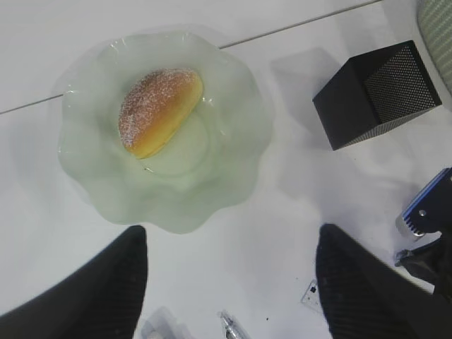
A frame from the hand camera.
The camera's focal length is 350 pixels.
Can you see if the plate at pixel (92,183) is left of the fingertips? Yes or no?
yes
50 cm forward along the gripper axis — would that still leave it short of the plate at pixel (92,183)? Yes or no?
no
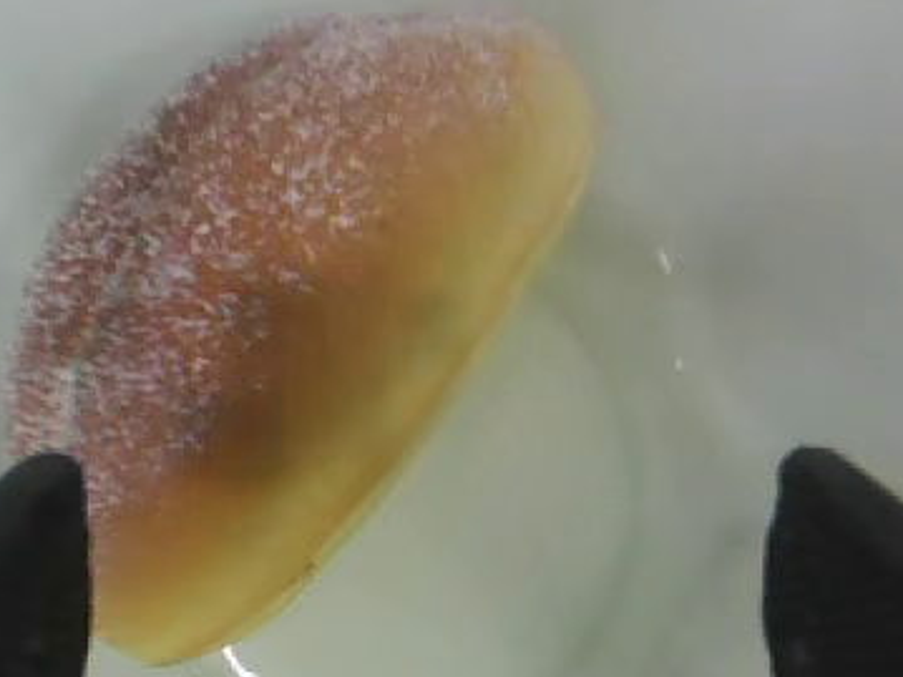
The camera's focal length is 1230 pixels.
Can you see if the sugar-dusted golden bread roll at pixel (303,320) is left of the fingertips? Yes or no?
yes
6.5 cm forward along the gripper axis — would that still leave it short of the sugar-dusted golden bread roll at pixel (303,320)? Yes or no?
no
